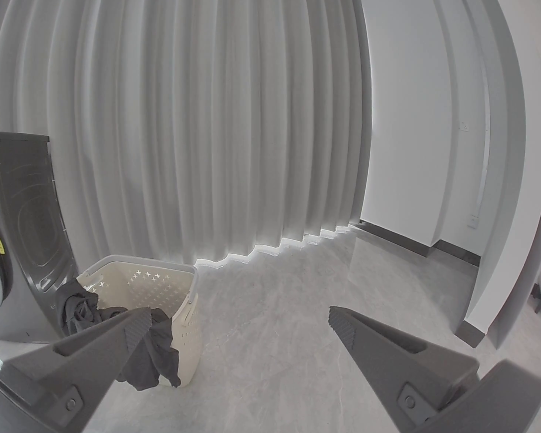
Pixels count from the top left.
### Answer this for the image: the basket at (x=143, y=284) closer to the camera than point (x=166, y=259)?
Yes

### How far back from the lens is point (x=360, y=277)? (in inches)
44.1 inches

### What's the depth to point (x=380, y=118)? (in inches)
59.0 inches

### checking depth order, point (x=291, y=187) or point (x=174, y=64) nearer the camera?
Point (x=174, y=64)

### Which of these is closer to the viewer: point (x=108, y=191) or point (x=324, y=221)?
Point (x=108, y=191)

